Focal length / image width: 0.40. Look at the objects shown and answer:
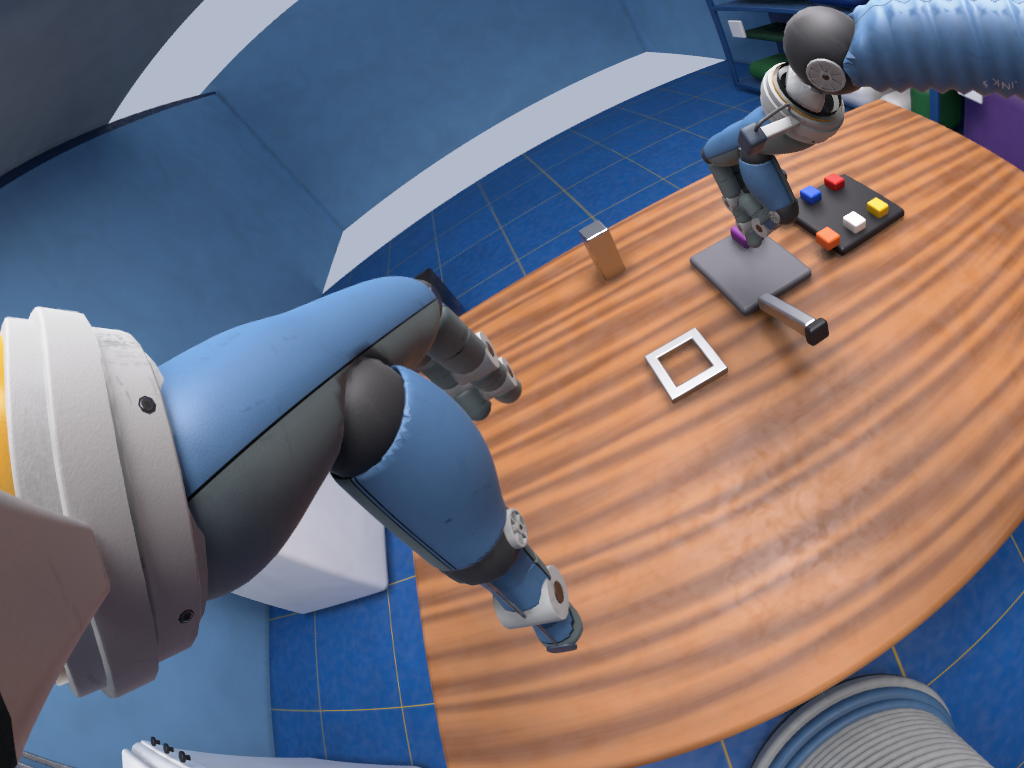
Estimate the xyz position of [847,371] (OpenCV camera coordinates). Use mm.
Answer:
(476, -18, 439)

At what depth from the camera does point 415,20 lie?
3.63 m

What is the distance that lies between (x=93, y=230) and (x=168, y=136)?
5.868 feet

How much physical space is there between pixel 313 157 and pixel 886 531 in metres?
6.34

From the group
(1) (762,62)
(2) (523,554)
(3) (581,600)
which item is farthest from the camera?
(1) (762,62)

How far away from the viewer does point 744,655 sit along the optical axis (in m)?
0.33

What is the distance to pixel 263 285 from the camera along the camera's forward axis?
10.776ft

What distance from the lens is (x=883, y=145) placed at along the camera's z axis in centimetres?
57.8

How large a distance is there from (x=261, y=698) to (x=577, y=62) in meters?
7.26

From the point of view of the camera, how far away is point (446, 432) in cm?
12.3

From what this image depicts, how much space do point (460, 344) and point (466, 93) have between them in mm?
5847

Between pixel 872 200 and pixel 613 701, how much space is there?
92.0cm

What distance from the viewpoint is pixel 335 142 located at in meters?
4.57

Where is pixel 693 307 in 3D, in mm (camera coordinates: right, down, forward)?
(312, -132, 644)

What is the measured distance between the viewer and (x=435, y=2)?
3496 mm

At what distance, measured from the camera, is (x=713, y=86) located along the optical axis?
2.76 m

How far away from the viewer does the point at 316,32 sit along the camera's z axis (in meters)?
3.39

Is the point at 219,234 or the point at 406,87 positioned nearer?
the point at 219,234

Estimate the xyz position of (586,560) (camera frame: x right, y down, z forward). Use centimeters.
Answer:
(10.0, 23.6, 50.4)

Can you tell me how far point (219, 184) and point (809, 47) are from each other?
4.76 meters

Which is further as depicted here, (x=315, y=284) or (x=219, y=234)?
(x=315, y=284)

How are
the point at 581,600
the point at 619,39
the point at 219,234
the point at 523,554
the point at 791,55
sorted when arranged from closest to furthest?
the point at 523,554
the point at 791,55
the point at 581,600
the point at 219,234
the point at 619,39

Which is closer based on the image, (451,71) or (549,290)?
(549,290)
